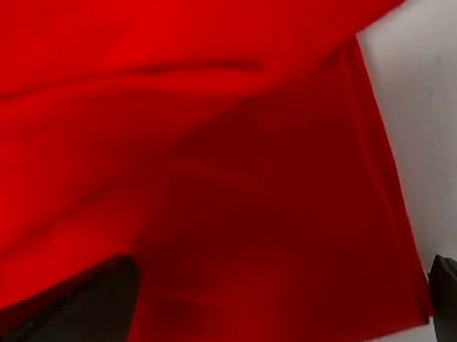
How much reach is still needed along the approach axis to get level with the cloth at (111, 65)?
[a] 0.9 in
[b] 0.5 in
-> [a]
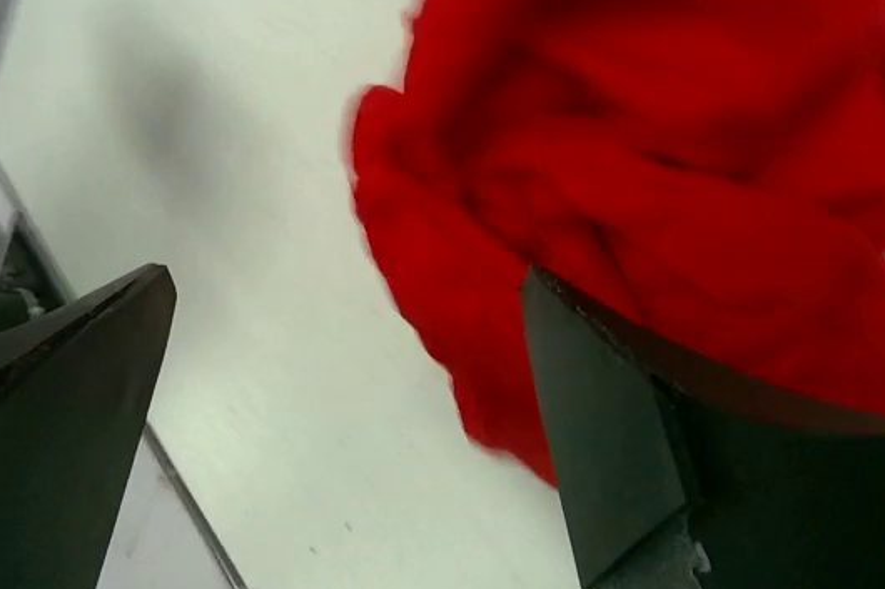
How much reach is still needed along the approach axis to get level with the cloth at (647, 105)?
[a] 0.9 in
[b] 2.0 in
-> [b]
